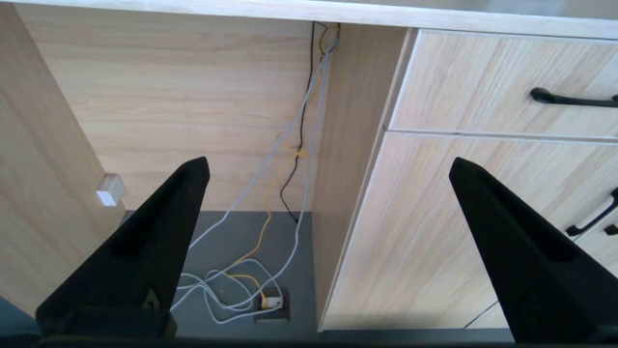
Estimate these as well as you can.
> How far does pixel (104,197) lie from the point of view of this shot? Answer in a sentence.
The scene depth at pixel (104,197) is 107.4 cm.
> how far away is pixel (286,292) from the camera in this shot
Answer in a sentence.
The depth of pixel (286,292) is 109.6 cm.
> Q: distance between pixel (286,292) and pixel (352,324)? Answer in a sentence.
The vector from pixel (286,292) to pixel (352,324) has a length of 27.6 cm.
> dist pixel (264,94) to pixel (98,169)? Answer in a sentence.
The real-world distance between pixel (264,94) and pixel (98,169) is approximately 61.8 cm.
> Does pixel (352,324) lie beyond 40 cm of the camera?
Yes.
